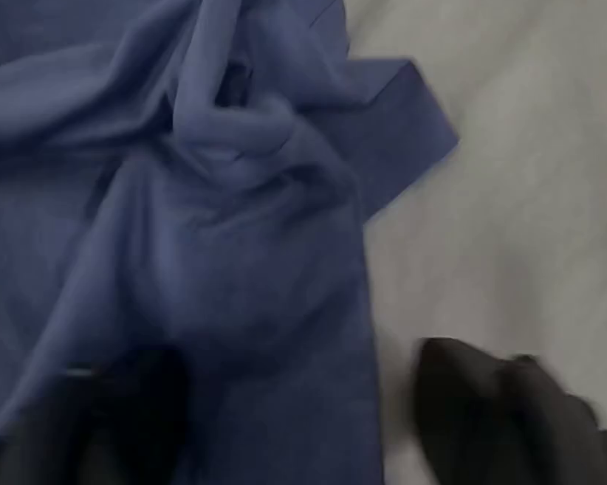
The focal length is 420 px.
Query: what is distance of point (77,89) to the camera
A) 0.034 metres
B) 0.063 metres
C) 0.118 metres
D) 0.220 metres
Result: C) 0.118 metres
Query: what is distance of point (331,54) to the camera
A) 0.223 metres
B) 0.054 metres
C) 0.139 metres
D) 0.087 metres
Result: C) 0.139 metres
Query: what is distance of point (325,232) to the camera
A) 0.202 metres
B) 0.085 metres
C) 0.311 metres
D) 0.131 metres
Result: D) 0.131 metres
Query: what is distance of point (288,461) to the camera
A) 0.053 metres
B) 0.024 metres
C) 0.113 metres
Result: C) 0.113 metres
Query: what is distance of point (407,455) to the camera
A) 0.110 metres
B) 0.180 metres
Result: A) 0.110 metres
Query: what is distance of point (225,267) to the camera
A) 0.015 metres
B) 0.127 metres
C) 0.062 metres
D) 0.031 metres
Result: B) 0.127 metres
